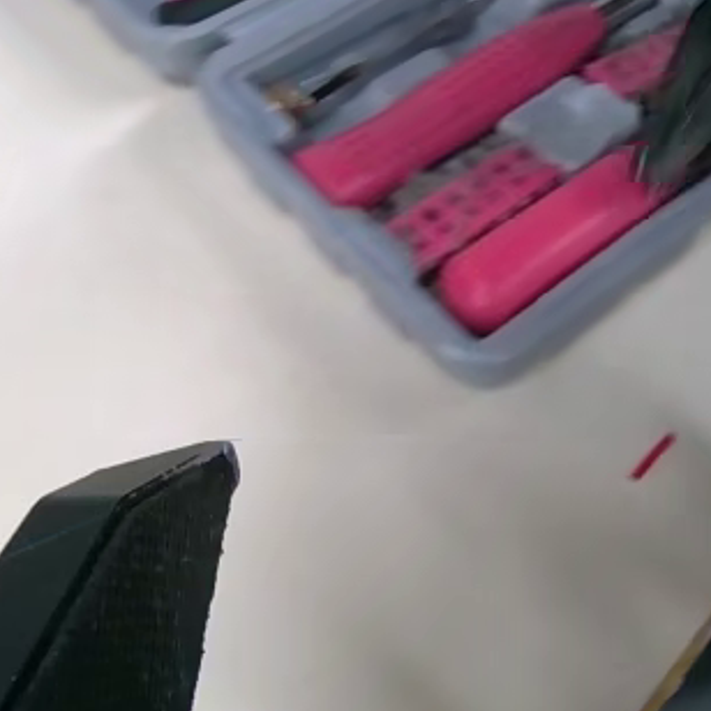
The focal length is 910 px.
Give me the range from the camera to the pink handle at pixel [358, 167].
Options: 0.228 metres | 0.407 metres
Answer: 0.228 metres
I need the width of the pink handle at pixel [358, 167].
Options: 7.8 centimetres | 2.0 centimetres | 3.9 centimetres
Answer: 2.0 centimetres
